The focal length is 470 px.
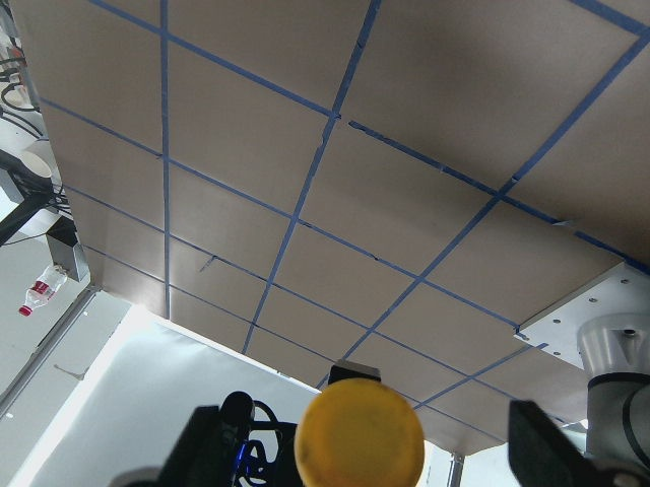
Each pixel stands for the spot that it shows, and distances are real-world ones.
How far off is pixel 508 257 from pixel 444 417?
69.1 cm

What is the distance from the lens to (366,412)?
193mm

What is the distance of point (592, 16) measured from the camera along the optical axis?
42.3 centimetres

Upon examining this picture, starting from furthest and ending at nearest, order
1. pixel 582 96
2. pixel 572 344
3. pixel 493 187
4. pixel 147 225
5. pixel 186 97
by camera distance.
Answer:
pixel 147 225 > pixel 572 344 > pixel 186 97 > pixel 493 187 > pixel 582 96

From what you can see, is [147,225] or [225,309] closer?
[147,225]

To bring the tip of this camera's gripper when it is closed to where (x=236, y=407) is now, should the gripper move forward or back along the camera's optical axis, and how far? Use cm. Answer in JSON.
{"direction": "forward", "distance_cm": 18.9}

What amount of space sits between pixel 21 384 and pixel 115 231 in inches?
19.53

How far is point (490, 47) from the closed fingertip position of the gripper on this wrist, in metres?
0.432

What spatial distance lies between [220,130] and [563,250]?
0.515m

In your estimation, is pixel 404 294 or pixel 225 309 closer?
pixel 404 294

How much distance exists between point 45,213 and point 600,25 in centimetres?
125.7

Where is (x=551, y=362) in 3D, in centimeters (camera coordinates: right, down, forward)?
(41.3, 21.9, 86.7)

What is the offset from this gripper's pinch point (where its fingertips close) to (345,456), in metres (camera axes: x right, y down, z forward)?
(-0.005, 0.024, 0.022)

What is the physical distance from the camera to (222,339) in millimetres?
1341

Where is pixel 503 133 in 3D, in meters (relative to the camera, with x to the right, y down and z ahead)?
(0.202, -0.127, 0.543)

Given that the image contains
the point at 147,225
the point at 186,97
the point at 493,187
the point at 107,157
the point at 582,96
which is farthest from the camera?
the point at 147,225

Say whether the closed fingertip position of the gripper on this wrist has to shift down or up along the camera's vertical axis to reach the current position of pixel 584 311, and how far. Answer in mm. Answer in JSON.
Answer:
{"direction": "down", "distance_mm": 46}

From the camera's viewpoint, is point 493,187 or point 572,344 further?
point 572,344

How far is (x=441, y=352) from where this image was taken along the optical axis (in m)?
0.981

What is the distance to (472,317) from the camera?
0.842 meters

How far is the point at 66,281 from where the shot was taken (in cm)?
148.3

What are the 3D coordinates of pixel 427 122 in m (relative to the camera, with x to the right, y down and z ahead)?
(0.120, -0.146, 0.567)

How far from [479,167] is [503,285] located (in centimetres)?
24.1

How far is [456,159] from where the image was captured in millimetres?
594

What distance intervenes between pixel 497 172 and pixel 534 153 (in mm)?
52

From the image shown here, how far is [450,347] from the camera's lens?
95.0 cm

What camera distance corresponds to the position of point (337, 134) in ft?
2.059
